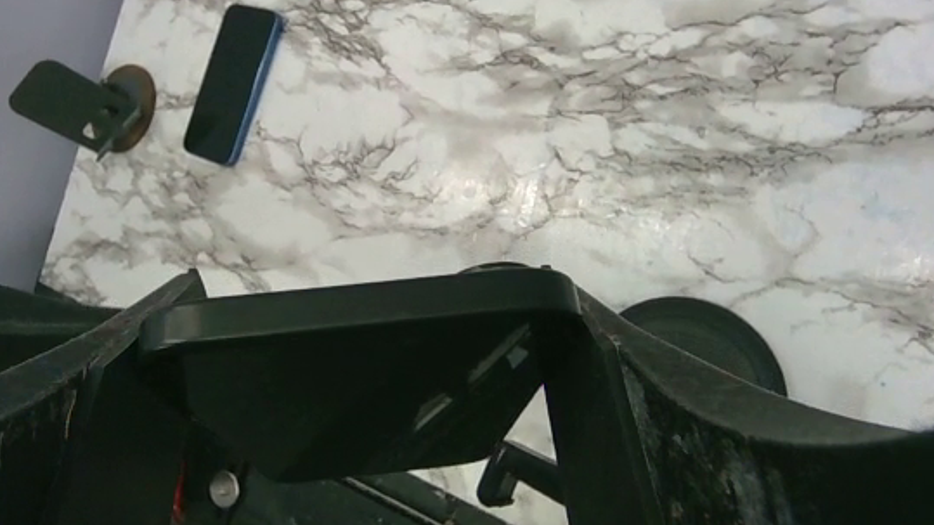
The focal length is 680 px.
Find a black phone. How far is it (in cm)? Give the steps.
Position in the image: (250, 30)
Edge pixels: (208, 158), (257, 10)
Apparent size = sqrt((257 - 208)^2 + (158 - 10)^2) = 156 px
Actual size: about 14.2 cm
Depth = focal length * actual size / apparent size = 680 * 14.2 / 156 = 61.9 cm
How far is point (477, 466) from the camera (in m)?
0.454
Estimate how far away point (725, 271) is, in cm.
40.1
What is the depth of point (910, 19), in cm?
37.6
